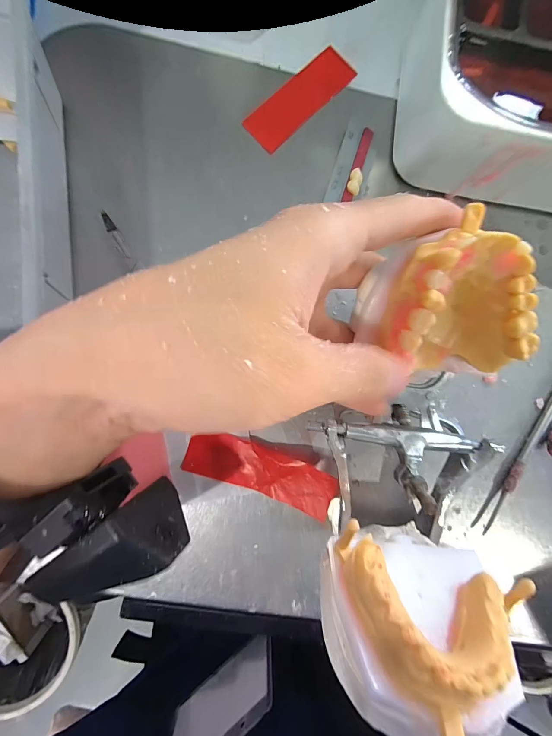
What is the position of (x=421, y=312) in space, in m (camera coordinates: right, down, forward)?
(0.055, -0.021, 0.126)

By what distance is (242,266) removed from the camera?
0.091 meters

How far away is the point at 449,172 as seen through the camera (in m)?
0.199

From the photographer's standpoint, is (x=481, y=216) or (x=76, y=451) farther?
(x=481, y=216)

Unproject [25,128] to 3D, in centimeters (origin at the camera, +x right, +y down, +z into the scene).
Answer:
(-9.7, -9.3, 13.0)

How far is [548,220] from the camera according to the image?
0.224 m

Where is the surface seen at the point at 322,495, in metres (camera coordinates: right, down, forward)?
(0.024, 0.067, 0.176)

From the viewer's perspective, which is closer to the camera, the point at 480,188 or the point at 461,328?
the point at 461,328

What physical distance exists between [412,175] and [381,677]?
0.249 meters

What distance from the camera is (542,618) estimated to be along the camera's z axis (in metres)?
0.206

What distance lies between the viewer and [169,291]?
0.287 feet

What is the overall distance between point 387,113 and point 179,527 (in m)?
0.265

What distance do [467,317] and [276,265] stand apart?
0.312ft

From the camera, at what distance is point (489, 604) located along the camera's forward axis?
0.127 metres

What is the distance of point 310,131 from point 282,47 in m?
0.060

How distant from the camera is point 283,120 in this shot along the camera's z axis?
0.210 m

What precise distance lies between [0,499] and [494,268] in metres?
0.187

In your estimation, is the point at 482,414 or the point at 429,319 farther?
the point at 482,414

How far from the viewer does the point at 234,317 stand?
8.7 centimetres

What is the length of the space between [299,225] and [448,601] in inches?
6.31

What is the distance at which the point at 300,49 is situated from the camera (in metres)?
0.216

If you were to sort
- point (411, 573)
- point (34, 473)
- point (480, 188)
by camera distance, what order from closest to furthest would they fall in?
point (34, 473)
point (411, 573)
point (480, 188)

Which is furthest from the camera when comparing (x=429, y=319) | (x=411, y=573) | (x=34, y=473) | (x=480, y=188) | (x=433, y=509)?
(x=480, y=188)
